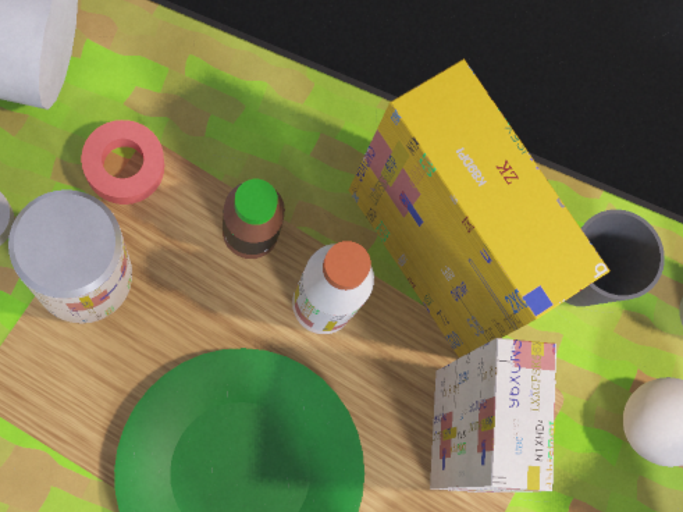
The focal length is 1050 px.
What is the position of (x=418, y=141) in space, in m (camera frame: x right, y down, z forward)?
(0.047, -0.070, 0.647)

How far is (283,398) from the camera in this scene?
0.784 metres

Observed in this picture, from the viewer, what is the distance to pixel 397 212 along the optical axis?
756 millimetres

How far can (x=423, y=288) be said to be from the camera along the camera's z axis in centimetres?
80.0

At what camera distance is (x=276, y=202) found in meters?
0.732

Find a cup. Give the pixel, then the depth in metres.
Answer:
(623, 258), 0.815 metres

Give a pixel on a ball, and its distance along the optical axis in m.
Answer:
(669, 422), 0.762 m

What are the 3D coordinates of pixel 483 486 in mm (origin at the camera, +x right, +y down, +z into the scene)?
(87, 141, 641)

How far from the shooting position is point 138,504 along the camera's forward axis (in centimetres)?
75.0

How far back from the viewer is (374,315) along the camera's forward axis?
816mm

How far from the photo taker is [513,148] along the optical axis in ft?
2.147

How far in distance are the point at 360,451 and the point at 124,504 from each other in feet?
0.579

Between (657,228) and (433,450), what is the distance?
0.862 ft

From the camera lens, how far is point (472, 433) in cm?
68.1
